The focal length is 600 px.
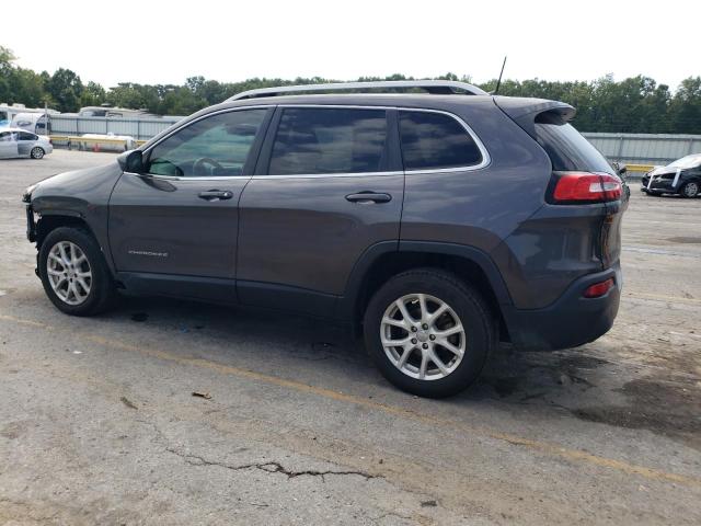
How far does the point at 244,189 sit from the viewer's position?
4.22m

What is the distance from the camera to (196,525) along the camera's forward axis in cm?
255

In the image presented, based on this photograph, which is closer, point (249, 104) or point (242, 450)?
point (242, 450)

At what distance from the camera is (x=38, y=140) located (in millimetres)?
27203

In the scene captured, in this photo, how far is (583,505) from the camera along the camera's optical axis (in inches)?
109

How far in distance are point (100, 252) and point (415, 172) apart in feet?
9.07

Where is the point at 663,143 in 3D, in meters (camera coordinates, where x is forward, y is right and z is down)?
(30.34, 15.81, -6.06)

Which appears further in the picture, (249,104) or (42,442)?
(249,104)

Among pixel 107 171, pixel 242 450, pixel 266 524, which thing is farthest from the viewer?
pixel 107 171

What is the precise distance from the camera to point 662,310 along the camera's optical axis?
19.6 ft

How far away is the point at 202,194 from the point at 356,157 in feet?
3.95

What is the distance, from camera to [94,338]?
4719 millimetres

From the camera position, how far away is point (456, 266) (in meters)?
3.82

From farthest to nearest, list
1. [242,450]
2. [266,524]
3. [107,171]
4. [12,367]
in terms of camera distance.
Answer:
[107,171]
[12,367]
[242,450]
[266,524]

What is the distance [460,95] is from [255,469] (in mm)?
2575

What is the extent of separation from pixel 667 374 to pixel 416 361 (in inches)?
76.0

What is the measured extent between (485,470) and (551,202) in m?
1.51

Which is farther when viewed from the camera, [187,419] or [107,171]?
[107,171]

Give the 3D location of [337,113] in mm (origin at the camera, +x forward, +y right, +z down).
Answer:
(4098, -86, -1021)

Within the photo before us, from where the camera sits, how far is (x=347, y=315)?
4012mm

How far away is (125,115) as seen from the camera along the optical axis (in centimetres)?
5606

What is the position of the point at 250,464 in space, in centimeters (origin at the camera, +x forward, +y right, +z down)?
(302, -50, 101)

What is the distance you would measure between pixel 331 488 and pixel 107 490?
103 cm
